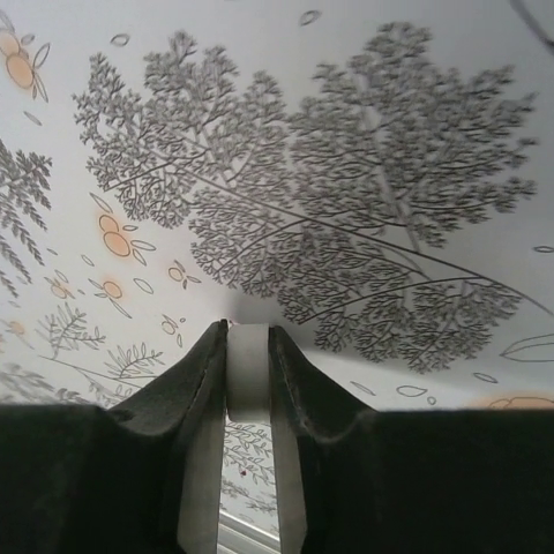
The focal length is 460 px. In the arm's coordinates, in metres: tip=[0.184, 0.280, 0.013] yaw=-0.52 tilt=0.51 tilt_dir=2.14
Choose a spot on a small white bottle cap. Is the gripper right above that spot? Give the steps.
Small white bottle cap: at (248, 374)
Spot straight below the gripper: (253, 326)
Offset right in the picture ≈ 0.010 m
Offset up in the picture ≈ 0.003 m
Picture right, in the arm's axes = (cos(yaw), sin(yaw)) = (cos(-0.52), sin(-0.52)) = (0.868, -0.497)
Picture up, in the arm's axes = (-sin(yaw), cos(yaw)) = (0.497, 0.868)
Move = offset right × picture right + offset up × picture up = 0.010 × (0.868, -0.497) + 0.003 × (0.497, 0.868) = (0.010, -0.002) m
New position = tip + move = (0.184, 0.280) + (0.010, -0.002) = (0.194, 0.278) m
Length of the move = √(0.010² + (-0.002)²) = 0.010 m
Lined up (within 0.02 m)? 0.010 < 0.02, so yes
